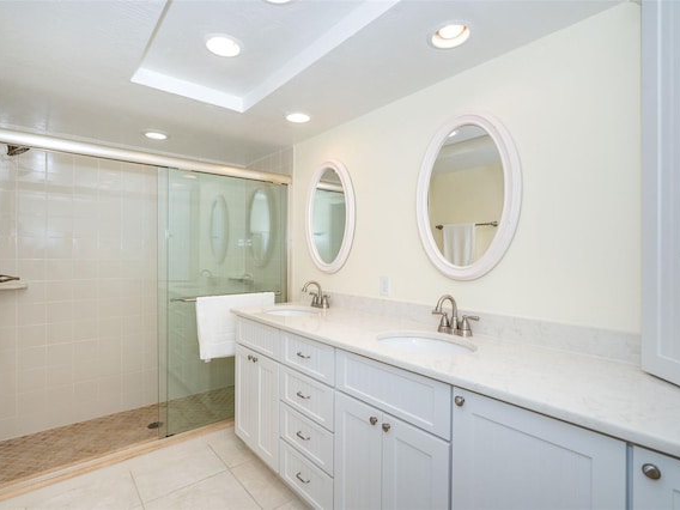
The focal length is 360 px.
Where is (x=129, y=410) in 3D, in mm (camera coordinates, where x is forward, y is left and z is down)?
(2929, 1720, 1270)

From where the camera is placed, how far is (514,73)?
1521mm

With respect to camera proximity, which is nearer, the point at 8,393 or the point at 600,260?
the point at 600,260

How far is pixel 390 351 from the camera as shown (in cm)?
136

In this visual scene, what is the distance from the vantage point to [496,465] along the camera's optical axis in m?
1.02

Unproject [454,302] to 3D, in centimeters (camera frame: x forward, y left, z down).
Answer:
(164, -52, 22)

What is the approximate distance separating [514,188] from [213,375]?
231 centimetres

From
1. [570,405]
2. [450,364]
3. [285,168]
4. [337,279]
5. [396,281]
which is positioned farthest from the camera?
[285,168]

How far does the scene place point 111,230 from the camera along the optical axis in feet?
9.48

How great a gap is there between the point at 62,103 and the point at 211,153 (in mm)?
1173

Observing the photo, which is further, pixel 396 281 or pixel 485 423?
pixel 396 281

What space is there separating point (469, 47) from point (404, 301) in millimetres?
1228

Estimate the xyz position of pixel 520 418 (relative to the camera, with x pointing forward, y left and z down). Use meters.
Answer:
(0.97, -0.49, 0.44)

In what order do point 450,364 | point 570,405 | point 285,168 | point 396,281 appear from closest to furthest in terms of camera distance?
point 570,405 < point 450,364 < point 396,281 < point 285,168

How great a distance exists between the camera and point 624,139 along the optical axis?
1230 millimetres

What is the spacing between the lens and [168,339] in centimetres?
242

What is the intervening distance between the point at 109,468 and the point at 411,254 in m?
2.14

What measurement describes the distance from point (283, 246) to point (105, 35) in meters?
1.72

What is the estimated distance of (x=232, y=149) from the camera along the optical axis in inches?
119

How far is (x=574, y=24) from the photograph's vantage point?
1.34m

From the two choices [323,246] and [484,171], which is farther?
[323,246]

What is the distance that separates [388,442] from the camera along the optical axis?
1322 mm

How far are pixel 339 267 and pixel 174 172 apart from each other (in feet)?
4.10
